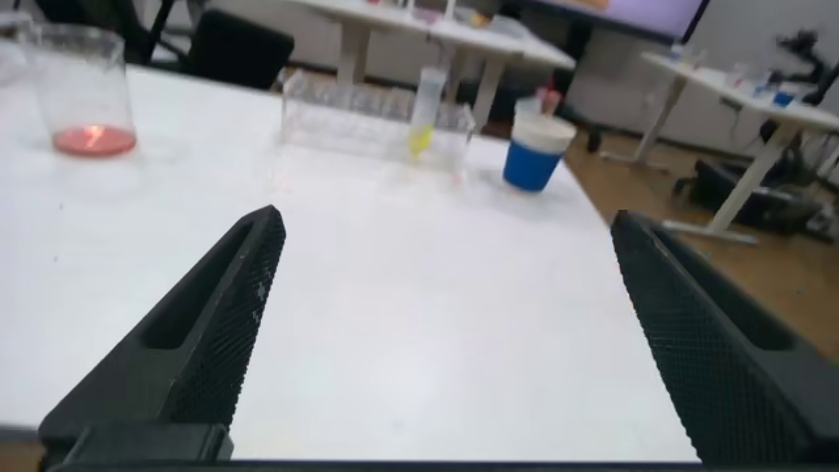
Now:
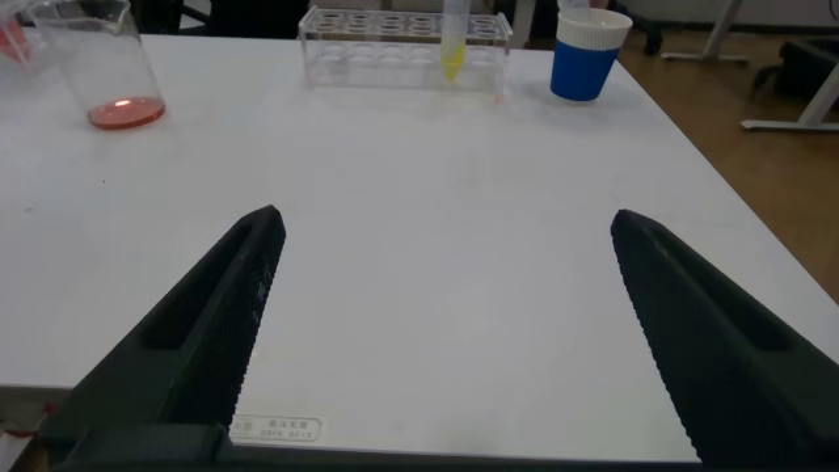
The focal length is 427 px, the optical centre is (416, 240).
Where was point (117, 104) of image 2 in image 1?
[87, 129]
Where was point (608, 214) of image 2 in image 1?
[544, 296]
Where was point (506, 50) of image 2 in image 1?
[468, 138]
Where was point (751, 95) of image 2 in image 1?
[671, 199]
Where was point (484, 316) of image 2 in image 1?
[427, 381]
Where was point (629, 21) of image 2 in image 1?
[574, 132]
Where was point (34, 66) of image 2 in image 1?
[2, 78]
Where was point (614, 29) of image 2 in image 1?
[560, 137]
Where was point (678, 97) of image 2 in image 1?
[612, 192]
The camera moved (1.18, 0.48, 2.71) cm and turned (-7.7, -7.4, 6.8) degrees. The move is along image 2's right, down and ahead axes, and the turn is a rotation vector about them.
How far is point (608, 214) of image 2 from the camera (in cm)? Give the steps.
Match in image 1: (544, 296)
Lens distortion: small
Corrected for the turn = (544, 296) rotated by (7.7, 7.4, -6.8) degrees = (608, 220)
Shift in y = 220 − 214 = 6 px, too small to triangulate
Depth by eye ≈ 36.2 cm
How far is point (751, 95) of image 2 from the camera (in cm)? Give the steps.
Match in image 1: (671, 199)
Lens distortion: small
Corrected for the turn = (671, 199) rotated by (7.7, 7.4, -6.8) degrees = (750, 96)
Shift in x = 750 − 751 = -1 px, too small to triangulate
Depth by eye ≈ 232.0 cm
